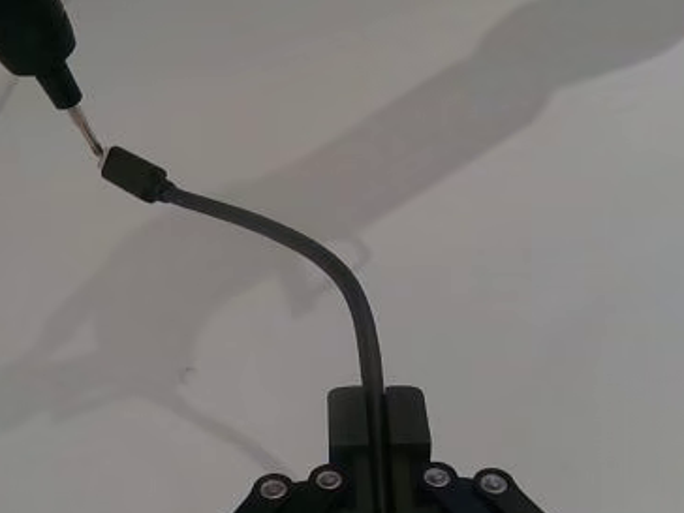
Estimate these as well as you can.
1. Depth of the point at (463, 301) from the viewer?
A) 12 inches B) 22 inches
A
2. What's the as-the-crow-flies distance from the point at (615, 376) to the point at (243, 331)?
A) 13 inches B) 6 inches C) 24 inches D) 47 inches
B
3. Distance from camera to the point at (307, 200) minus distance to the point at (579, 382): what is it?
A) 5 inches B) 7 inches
A
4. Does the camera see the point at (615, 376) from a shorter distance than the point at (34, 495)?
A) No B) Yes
B
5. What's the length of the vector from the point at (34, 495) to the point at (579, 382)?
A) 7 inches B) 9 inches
B
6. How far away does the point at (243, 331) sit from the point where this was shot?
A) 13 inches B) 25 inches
A
